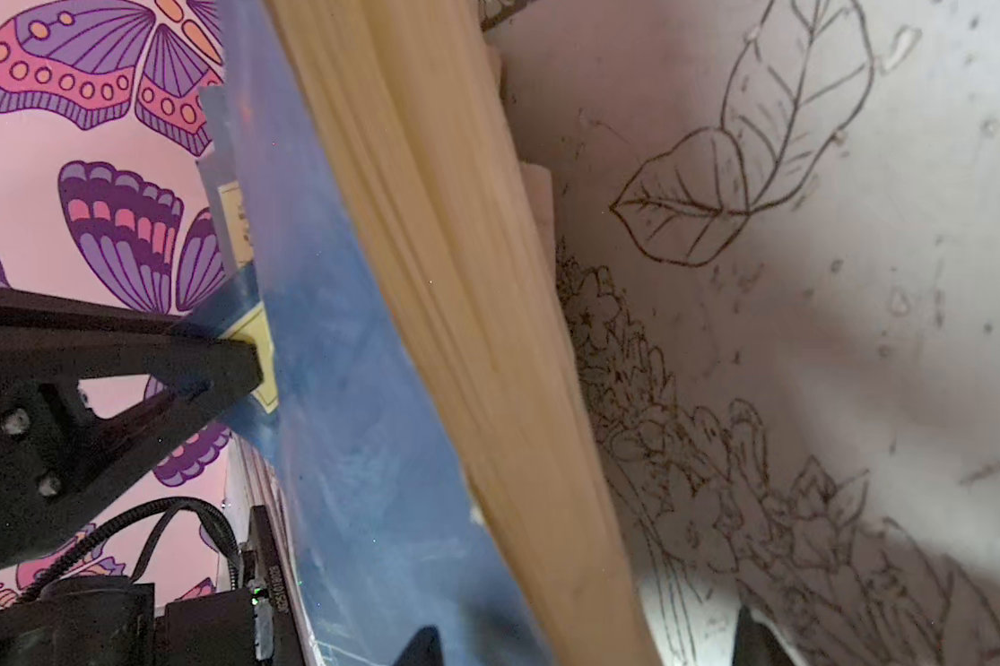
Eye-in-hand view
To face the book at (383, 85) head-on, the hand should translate 2.8 cm left and 7.6 cm up.
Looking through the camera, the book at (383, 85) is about 8.8 cm away.
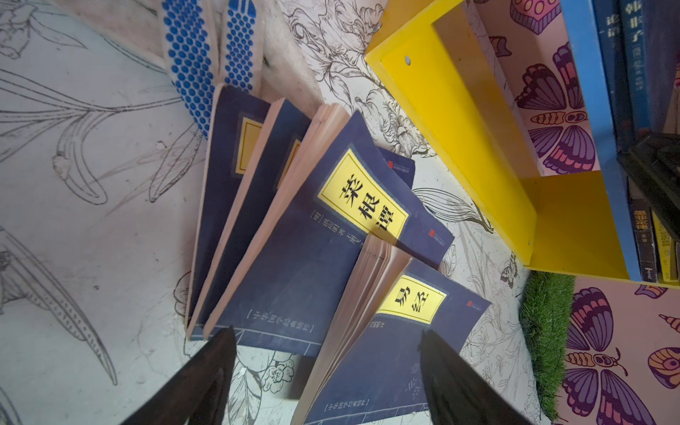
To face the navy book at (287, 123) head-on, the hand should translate 2.1 cm left and 6.7 cm up.
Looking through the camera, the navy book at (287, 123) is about 13.6 cm away.
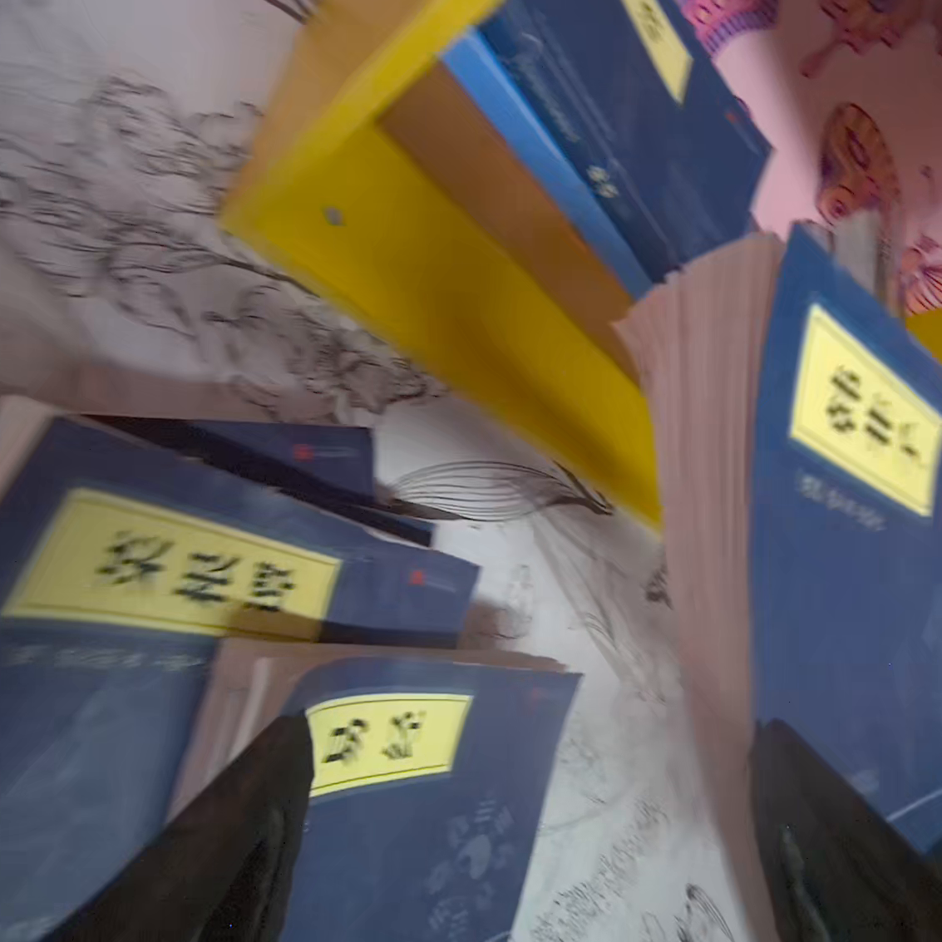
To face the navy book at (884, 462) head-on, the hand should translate 10.0 cm right and 1.2 cm up.
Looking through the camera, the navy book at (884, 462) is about 15.4 cm away.
